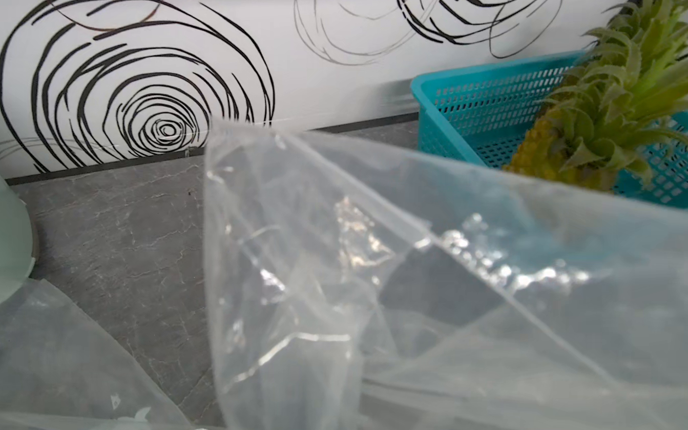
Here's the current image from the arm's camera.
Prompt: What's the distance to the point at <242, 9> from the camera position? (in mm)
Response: The depth is 360 mm.

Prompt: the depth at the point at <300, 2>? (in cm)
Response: Close to 38.3 cm.

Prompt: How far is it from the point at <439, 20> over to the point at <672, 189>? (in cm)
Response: Looks like 36.9 cm.

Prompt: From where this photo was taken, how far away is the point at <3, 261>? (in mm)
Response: 264 mm from the camera.

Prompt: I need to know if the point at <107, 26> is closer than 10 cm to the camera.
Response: No

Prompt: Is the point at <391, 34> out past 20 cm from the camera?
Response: Yes

